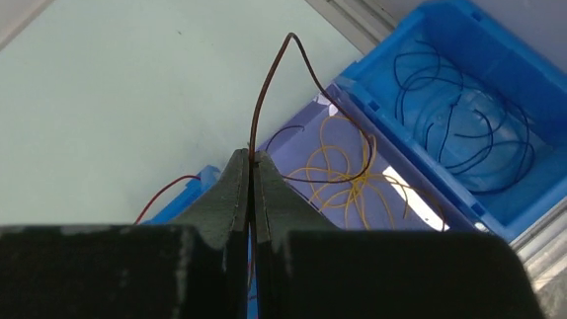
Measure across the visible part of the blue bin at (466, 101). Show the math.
Real size ~ 15.8 cm
Edge pixels: (419, 168), (535, 53)
Size in the image = sqrt((535 - 419)**2 + (168 - 53)**2) = 163 px
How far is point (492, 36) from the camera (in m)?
0.388
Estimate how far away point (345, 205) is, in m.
0.485
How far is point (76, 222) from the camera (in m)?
0.581
